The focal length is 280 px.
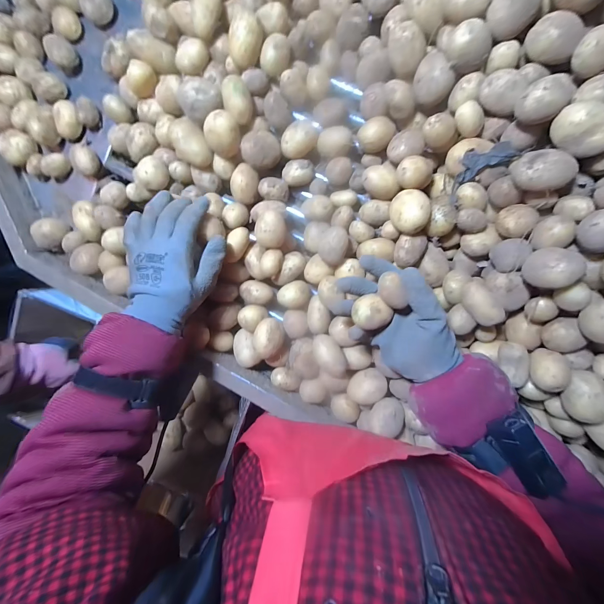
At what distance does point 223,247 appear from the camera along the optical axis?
1.151 feet

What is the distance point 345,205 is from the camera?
38.6 centimetres

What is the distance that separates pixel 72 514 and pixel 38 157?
510 millimetres

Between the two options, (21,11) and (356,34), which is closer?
(356,34)

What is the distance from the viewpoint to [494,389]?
28.0 cm

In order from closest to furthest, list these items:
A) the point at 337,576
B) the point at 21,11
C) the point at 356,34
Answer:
1. the point at 337,576
2. the point at 356,34
3. the point at 21,11

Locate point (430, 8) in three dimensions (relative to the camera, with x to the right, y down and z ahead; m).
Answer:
(0.145, -0.331, 0.313)

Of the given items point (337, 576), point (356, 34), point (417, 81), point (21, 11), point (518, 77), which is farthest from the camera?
point (21, 11)

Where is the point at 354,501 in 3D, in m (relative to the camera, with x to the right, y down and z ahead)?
(0.034, 0.130, 0.180)

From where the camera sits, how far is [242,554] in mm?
164

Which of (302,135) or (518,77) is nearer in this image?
(518,77)

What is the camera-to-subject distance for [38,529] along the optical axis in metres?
0.20

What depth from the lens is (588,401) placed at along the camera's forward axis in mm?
301

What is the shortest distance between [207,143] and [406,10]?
0.935 ft

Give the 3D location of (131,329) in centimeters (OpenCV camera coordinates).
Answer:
(-17.9, 2.8, 29.1)

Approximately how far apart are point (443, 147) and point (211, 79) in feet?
1.00

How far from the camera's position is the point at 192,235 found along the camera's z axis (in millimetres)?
324

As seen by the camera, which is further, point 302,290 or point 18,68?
point 18,68

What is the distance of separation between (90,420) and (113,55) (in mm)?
489

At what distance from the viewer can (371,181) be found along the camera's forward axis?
13.80 inches

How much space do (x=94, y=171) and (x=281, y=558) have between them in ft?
1.81

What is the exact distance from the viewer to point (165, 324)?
12.22 inches

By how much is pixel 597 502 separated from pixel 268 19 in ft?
2.13
